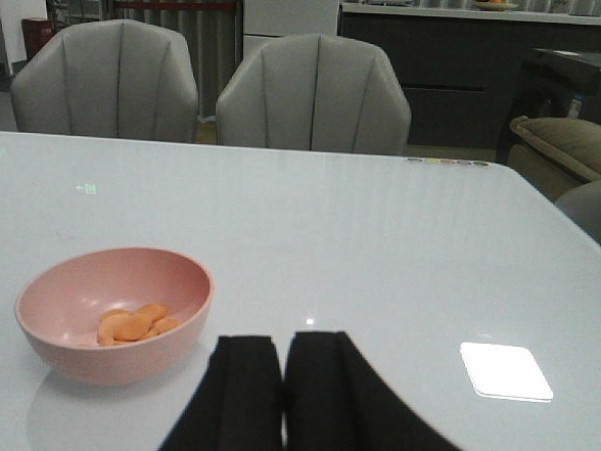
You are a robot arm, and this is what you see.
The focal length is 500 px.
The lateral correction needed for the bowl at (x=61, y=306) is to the left.
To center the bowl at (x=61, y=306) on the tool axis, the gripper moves 16 centimetres to the left and 11 centimetres down.
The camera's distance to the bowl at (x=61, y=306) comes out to 37 centimetres.
